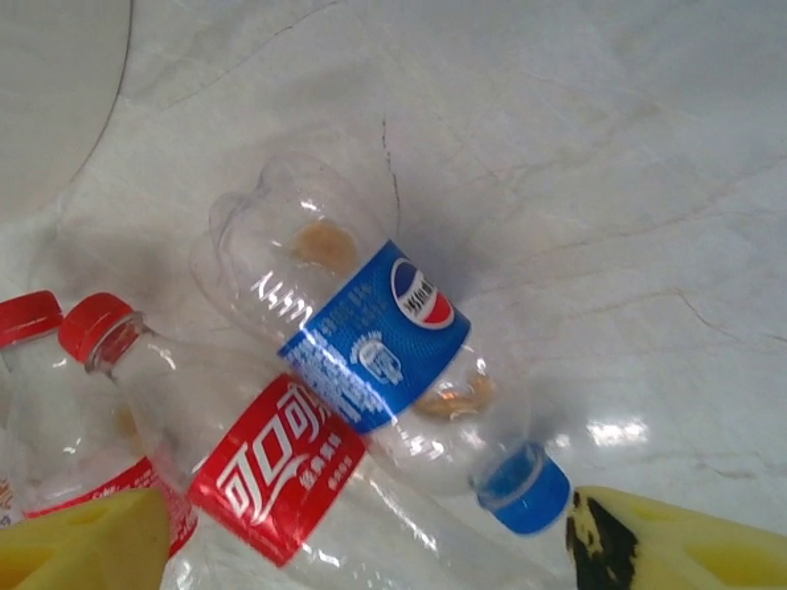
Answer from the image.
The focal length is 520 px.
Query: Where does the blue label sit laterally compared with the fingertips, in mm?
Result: right 8
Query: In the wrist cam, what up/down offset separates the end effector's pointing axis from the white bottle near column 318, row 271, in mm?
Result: up 12
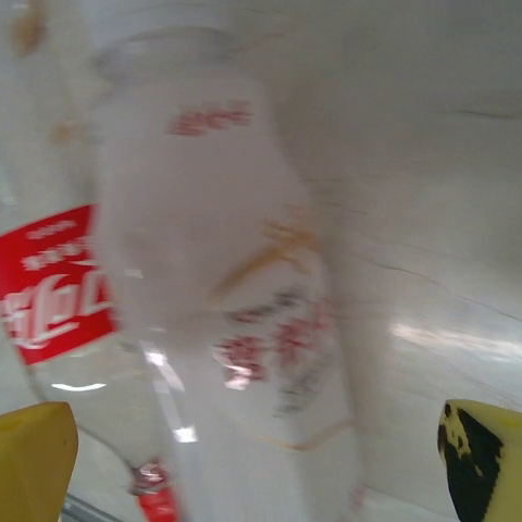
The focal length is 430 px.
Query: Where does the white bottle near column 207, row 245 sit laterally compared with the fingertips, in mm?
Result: left 12
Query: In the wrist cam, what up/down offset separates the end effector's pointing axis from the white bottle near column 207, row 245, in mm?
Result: up 31
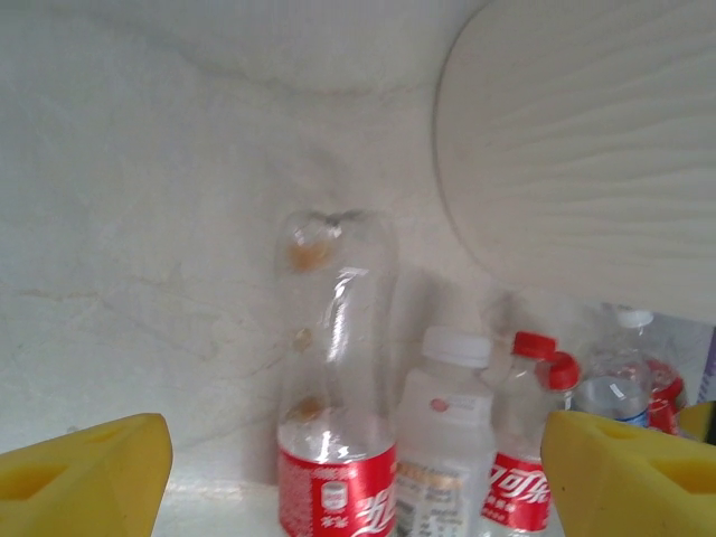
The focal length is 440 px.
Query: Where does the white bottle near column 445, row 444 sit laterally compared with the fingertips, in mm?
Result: right 52
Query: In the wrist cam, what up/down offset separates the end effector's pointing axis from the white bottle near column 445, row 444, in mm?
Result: down 122
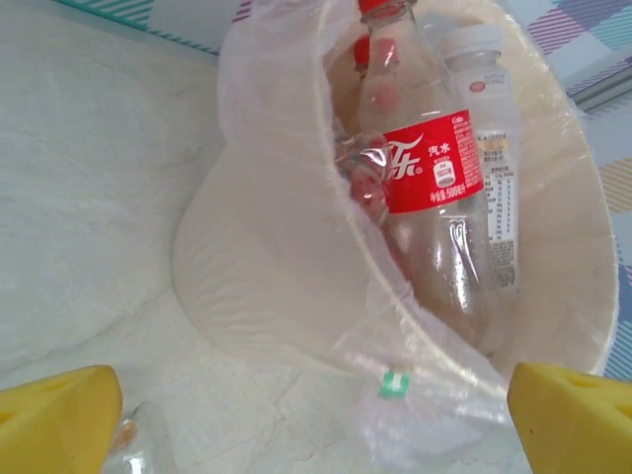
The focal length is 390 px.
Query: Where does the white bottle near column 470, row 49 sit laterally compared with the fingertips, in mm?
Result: right 115
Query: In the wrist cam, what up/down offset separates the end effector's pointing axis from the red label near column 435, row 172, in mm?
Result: up 13
